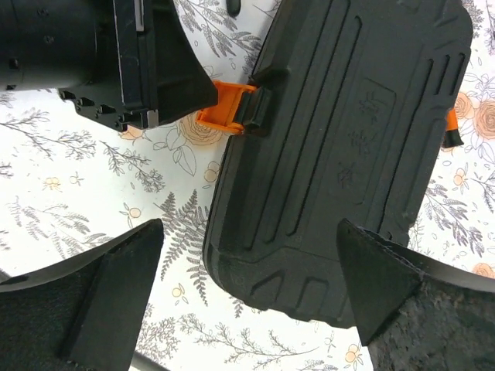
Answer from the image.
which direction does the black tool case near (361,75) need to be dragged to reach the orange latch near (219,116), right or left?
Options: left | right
left
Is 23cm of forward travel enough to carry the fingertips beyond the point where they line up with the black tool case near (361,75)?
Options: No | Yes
Yes
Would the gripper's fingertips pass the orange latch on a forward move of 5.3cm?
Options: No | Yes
No
